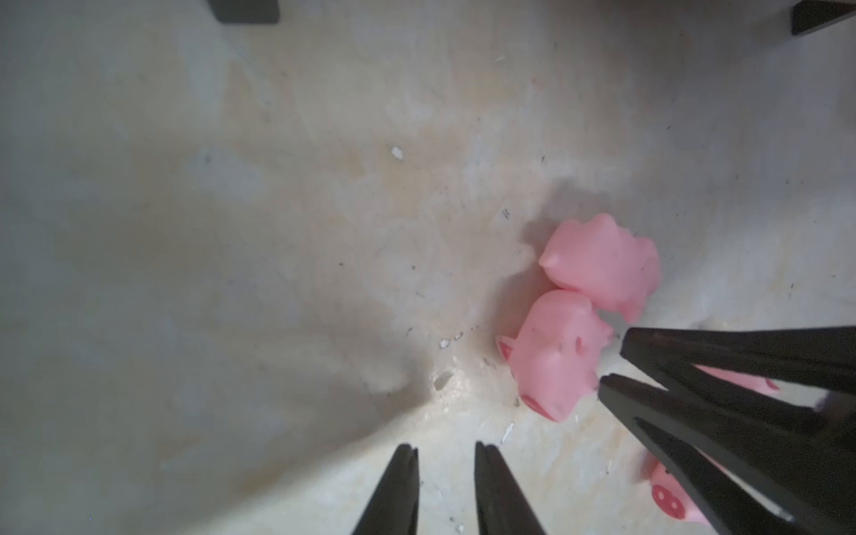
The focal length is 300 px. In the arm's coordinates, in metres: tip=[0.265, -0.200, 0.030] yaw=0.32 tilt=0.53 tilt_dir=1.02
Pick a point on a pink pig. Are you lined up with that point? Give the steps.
Pink pig: at (598, 262)
Where the gripper would land: (416, 419)
Gap right in the picture ≈ 0.056 m
Gap up in the picture ≈ 0.053 m
Picture right, in the arm's axes = (cos(yaw), sin(yaw)) = (cos(0.32), sin(0.32)) = (0.949, 0.315)
Picture up, in the arm's axes = (-sin(yaw), cos(yaw)) = (-0.315, 0.949)
Move = gap right × picture right + gap up × picture up = 0.056 × (0.949, 0.315) + 0.053 × (-0.315, 0.949) = (0.036, 0.068) m
New position = tip + move = (0.265, -0.200) + (0.036, 0.068) = (0.301, -0.132) m
Distance to move = √(0.036² + 0.068²) = 0.077 m
Lined up (within 0.02 m)? 0.077 ≥ 0.02, so no
